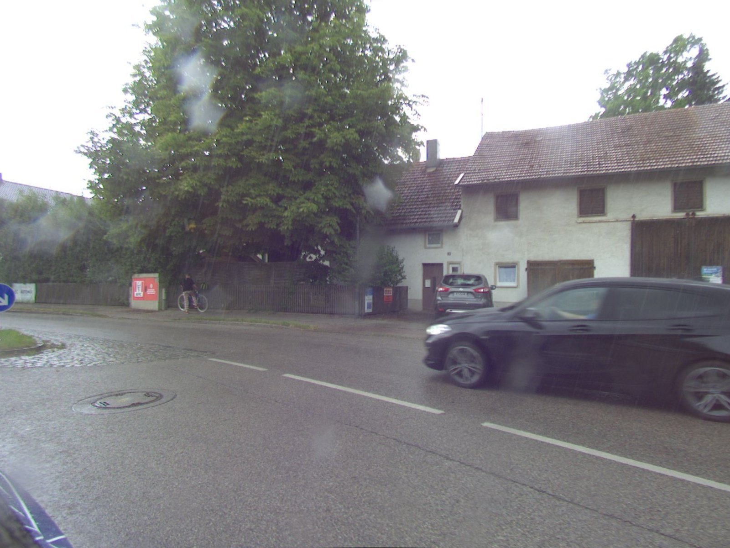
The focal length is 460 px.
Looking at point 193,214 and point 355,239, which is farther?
point 355,239

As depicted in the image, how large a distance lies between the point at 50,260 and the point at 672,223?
2825cm

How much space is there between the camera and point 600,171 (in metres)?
16.0

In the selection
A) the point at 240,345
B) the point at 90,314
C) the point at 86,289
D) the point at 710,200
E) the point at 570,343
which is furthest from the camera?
the point at 86,289

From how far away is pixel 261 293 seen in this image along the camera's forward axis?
58.9 feet

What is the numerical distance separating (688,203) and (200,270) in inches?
747

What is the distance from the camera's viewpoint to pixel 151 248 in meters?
19.2

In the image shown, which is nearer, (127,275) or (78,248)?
(127,275)

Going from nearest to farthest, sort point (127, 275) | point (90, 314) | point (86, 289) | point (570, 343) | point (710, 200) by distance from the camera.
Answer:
point (570, 343) → point (710, 200) → point (90, 314) → point (127, 275) → point (86, 289)

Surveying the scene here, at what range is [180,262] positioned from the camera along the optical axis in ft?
63.8

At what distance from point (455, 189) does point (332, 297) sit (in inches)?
341

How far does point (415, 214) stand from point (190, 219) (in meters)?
9.19

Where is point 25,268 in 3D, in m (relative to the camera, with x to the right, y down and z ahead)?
(-18.03, -0.26, 24.85)

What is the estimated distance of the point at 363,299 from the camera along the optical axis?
15716 millimetres

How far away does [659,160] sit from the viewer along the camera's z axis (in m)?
15.6

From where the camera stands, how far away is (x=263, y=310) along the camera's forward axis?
1771 cm

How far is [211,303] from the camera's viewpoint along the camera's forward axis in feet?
62.9

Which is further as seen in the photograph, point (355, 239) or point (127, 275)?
point (127, 275)

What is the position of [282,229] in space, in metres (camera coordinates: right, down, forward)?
(-2.56, -1.35, 14.24)

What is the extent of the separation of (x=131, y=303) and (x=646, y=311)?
21439mm

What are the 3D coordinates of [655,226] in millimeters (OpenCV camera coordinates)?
(10338, -1654, 15825)

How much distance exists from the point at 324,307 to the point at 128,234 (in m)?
8.08

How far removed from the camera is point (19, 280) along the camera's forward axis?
25.0 metres
